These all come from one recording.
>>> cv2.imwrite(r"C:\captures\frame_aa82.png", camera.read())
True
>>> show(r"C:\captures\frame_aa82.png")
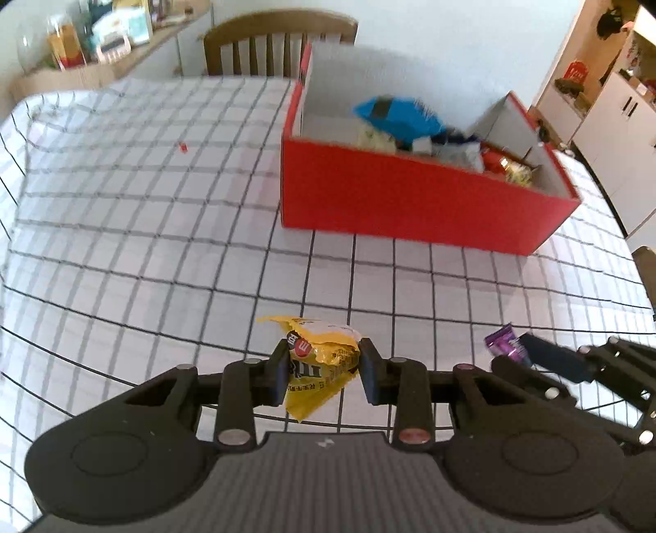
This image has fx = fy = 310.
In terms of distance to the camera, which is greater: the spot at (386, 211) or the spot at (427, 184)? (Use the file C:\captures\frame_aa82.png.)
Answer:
The spot at (386, 211)
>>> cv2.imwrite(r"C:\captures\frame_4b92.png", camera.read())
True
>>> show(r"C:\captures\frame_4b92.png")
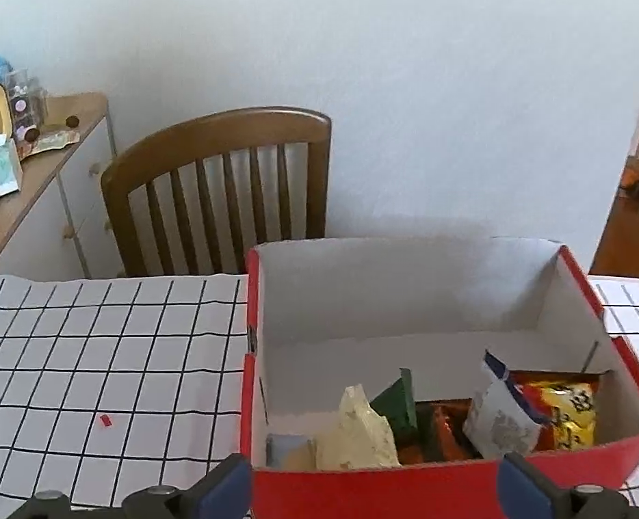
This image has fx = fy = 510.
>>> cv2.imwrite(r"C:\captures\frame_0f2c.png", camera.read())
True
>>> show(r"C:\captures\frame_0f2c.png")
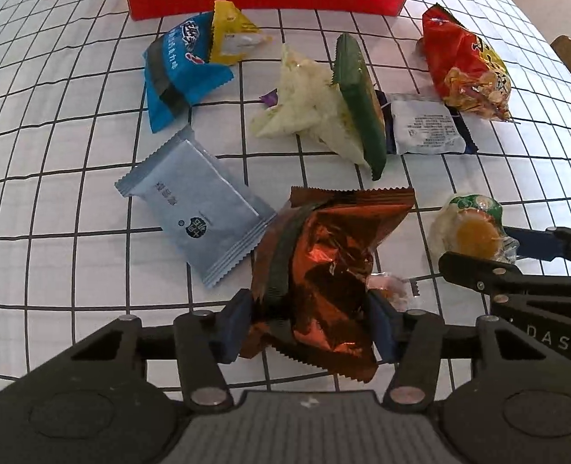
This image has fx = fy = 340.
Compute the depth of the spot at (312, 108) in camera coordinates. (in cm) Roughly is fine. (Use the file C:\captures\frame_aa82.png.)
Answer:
Approximately 37 centimetres
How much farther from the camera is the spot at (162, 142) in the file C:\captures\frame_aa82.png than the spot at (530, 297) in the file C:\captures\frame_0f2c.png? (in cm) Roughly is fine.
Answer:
22 centimetres
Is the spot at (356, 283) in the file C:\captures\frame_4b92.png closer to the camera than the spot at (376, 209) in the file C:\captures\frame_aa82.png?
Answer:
No
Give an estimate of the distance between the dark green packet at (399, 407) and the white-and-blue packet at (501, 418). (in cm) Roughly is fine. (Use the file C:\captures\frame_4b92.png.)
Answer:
Approximately 7 centimetres
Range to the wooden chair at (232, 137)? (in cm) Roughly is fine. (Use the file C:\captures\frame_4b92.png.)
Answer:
Approximately 93 centimetres
